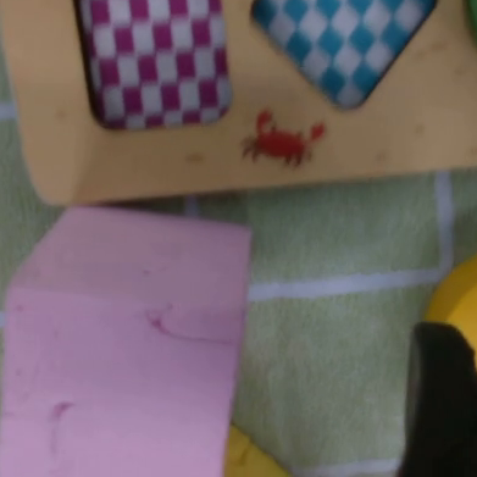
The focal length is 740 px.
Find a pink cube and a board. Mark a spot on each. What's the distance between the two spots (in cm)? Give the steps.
Pink cube: pixel (117, 355), depth ≈ 10.6 cm
Board: pixel (410, 137), depth ≈ 12.9 cm
Gap across the image ≈ 5.6 cm
Depth gap = 12.9 - 10.6 = 2.3 cm
Straight-line distance = √(gap across the image² + depth gap²) = √(5.6² + 2.3²) = 6.1 cm
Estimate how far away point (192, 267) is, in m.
0.12
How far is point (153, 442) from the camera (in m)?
0.11
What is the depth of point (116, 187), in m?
0.13
